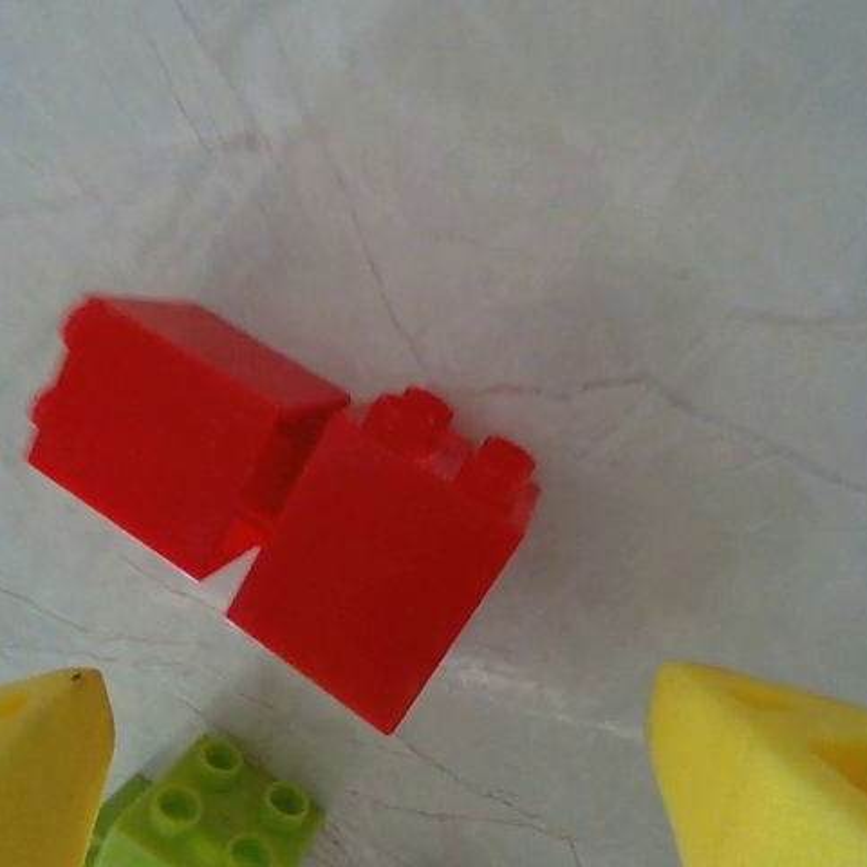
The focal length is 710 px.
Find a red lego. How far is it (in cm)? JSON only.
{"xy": [403, 519], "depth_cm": 10.0}
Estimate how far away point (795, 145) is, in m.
0.106
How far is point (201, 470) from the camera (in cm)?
10.9
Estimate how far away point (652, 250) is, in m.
0.114
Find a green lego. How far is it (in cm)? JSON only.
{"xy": [215, 811], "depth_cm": 13.5}
